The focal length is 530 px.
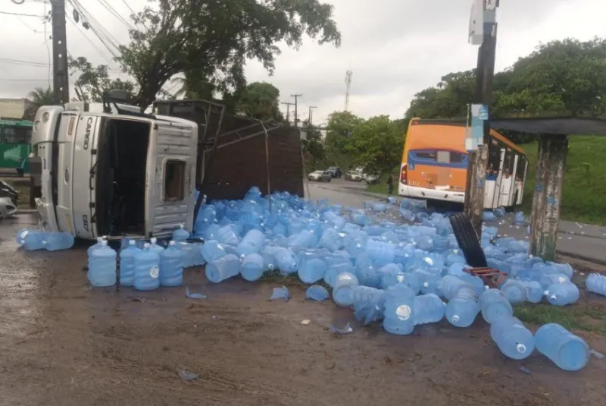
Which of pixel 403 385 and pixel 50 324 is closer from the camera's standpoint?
pixel 403 385

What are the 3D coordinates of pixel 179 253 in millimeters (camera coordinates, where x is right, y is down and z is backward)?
(-1538, 630, -6562)

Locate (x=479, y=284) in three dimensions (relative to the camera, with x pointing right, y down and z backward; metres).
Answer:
(2.04, 0.94, -6.12)

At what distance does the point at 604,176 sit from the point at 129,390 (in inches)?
954

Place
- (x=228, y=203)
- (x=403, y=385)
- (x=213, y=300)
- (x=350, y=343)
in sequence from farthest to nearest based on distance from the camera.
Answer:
(x=228, y=203), (x=213, y=300), (x=350, y=343), (x=403, y=385)

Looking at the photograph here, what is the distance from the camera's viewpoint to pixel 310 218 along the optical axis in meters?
11.2

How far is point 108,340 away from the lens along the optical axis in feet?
15.0

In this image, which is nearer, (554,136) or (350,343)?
(350,343)

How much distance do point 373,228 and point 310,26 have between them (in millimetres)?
9475

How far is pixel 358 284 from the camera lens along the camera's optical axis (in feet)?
20.4

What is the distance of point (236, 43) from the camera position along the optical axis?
18031 millimetres

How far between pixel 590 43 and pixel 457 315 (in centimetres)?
3920

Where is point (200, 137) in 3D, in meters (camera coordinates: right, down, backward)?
(-2.37, -1.50, -12.20)

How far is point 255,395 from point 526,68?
3886 cm

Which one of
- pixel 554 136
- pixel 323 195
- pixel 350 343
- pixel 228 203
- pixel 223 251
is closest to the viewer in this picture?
pixel 350 343

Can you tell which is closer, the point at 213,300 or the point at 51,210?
the point at 213,300

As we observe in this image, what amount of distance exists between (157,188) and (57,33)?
33.2ft

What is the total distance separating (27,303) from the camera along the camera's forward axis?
5.54 metres

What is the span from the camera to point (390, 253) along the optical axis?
23.9 feet

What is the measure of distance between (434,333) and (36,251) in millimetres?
6158

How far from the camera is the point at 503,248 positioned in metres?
9.75

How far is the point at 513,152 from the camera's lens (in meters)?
18.8

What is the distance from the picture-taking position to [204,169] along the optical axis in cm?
995
